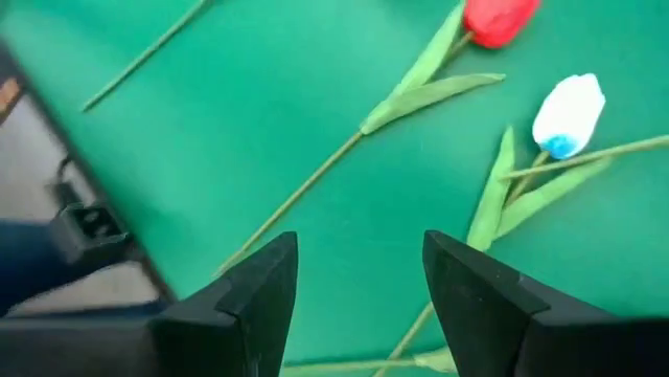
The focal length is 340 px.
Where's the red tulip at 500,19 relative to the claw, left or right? right
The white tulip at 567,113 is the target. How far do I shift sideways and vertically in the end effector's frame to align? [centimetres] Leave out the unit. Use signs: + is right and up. (13.5, 2.4)
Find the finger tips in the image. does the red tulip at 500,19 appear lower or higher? higher
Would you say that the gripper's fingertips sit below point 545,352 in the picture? no
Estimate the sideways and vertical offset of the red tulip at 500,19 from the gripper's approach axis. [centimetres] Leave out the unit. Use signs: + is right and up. (9.9, 8.0)
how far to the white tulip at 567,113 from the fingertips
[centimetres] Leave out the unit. 18.0
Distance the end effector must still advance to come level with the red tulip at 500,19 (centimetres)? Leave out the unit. 15.0
